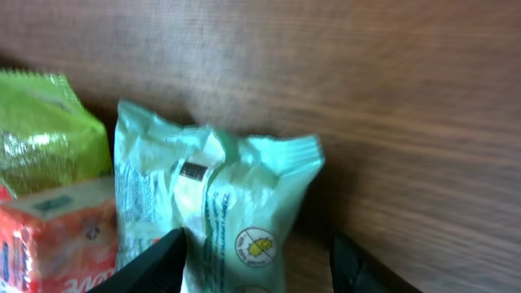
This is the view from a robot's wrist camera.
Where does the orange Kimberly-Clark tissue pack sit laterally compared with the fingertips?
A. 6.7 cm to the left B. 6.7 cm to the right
A.
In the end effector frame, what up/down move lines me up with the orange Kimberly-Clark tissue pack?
0.7 cm up
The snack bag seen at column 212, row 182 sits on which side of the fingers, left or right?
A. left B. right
A.
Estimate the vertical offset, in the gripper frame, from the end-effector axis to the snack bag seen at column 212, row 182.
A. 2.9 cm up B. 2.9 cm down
A.
